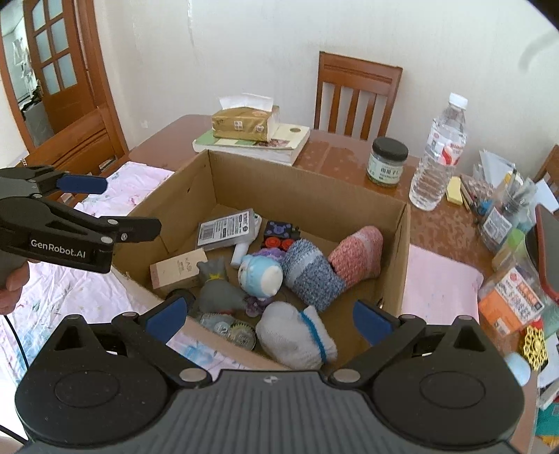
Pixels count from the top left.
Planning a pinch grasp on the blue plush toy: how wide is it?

4.8 cm.

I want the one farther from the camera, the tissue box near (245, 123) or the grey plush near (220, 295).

The tissue box.

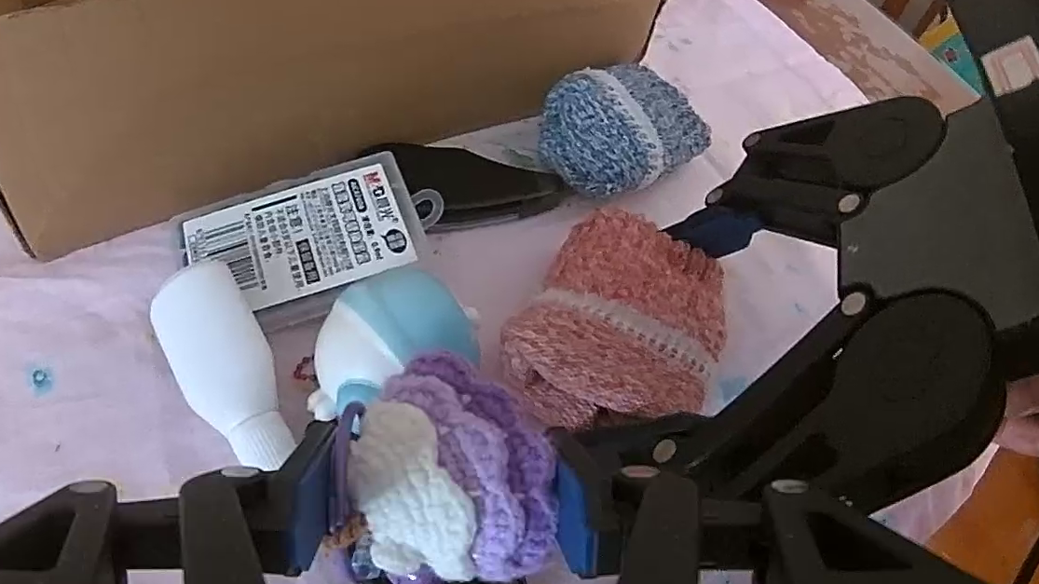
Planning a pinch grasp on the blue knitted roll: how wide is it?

5.3 cm.

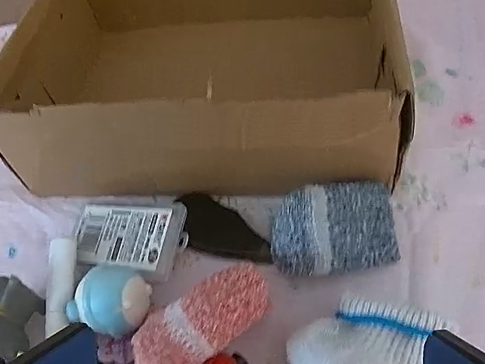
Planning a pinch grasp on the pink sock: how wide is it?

3.7 cm.

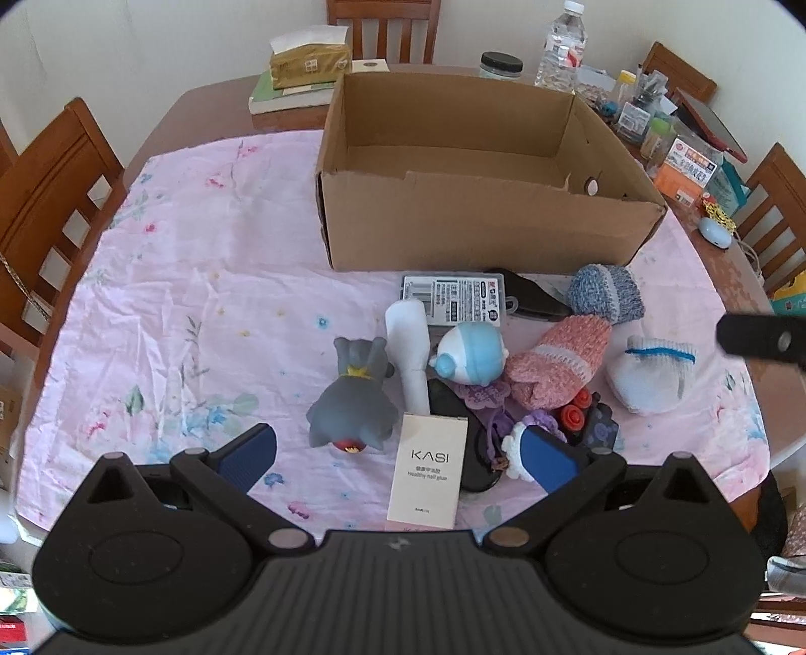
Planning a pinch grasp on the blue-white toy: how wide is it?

4.6 cm.

